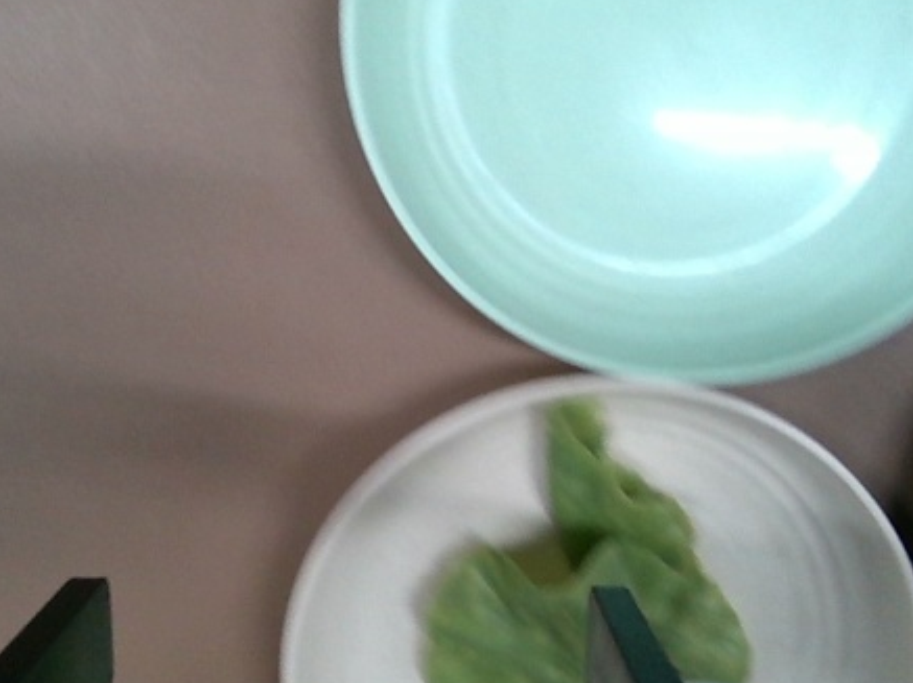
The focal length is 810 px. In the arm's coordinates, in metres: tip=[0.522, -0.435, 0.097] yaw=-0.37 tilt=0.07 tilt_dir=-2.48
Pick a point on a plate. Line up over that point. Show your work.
Plate: pixel (377, 646)
Going straight down, the gripper lands at: (376, 485)
Gap right in the picture ≈ -0.002 m
Gap up in the picture ≈ -0.059 m
Picture right, in the arm's axes = (cos(yaw), sin(yaw)) = (cos(-0.37), sin(-0.37)) = (0.932, -0.362)
Picture up, in the arm's axes = (-sin(yaw), cos(yaw)) = (0.362, 0.932)
Move = gap right * picture right + gap up * picture up = -0.002 * (0.932, -0.362) + (-0.059) * (0.362, 0.932) = (-0.023, -0.054) m
Goal = tip + move = (0.522, -0.435) + (-0.023, -0.054) = (0.499, -0.489) m
Distance to move = sqrt((-0.023)^2 + (-0.054)^2) = 0.059 m
Lined up before the move (within 0.02 m)? 0.059 >= 0.02, so no
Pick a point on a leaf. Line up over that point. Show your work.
Leaf: pixel (563, 665)
Going straight down, the gripper lands at: (376, 485)
Gap right in the picture ≈ 0.059 m
Gap up in the picture ≈ -0.065 m
Picture right, in the arm's axes = (cos(yaw), sin(yaw)) = (cos(-0.37), sin(-0.37)) = (0.932, -0.362)
Picture up, in the arm's axes = (-sin(yaw), cos(yaw)) = (0.362, 0.932)
Move = gap right * picture right + gap up * picture up = 0.059 * (0.932, -0.362) + (-0.065) * (0.362, 0.932) = (0.031, -0.082) m
Goal = tip + move = (0.522, -0.435) + (0.031, -0.082) = (0.553, -0.517) m
Distance to move = sqrt(0.031^2 + (-0.082)^2) = 0.088 m
Lined up before the move (within 0.02 m)? 0.088 >= 0.02, so no
